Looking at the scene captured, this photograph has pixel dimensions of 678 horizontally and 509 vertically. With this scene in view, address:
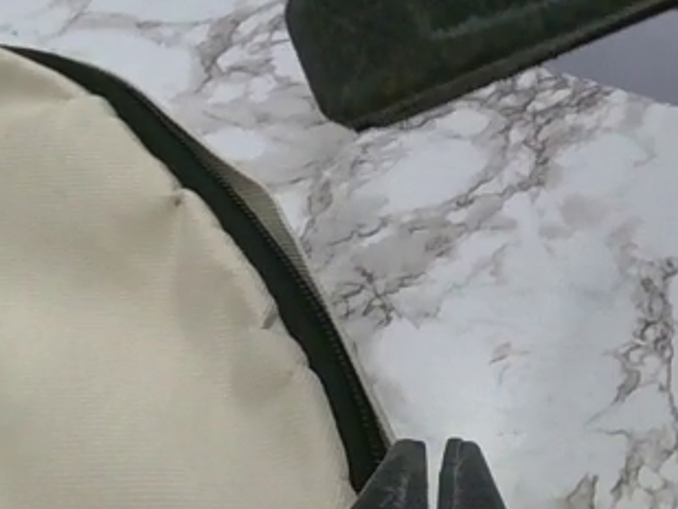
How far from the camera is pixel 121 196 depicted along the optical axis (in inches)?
8.85

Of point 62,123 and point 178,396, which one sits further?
point 62,123

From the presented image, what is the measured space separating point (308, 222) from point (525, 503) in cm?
17.4

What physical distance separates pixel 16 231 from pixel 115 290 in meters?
0.035

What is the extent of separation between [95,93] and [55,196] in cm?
2.7

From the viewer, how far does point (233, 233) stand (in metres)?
0.207

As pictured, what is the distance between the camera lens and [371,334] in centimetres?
38.0

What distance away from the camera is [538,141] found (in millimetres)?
503

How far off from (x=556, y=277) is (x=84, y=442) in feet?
0.821

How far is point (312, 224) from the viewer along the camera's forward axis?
0.435 metres

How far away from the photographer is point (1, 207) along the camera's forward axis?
246 mm

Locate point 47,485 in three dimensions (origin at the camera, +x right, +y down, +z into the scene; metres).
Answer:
(-0.064, 0.052, 0.218)

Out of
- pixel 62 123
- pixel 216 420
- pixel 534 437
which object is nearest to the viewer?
pixel 216 420

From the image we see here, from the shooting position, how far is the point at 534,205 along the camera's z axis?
458 millimetres

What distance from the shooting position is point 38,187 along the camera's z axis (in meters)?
0.240

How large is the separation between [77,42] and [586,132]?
28.2 cm

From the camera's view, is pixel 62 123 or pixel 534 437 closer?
pixel 62 123

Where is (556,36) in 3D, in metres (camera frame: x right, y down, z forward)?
(0.021, -0.020, 0.089)

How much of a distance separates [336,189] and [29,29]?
0.218 meters

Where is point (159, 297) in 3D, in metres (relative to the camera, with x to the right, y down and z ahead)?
(-0.039, 0.010, 0.218)

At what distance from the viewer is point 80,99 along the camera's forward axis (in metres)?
0.240

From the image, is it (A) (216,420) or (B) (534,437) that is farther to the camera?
(B) (534,437)

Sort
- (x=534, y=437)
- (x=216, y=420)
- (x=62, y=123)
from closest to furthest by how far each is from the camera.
(x=216, y=420)
(x=62, y=123)
(x=534, y=437)
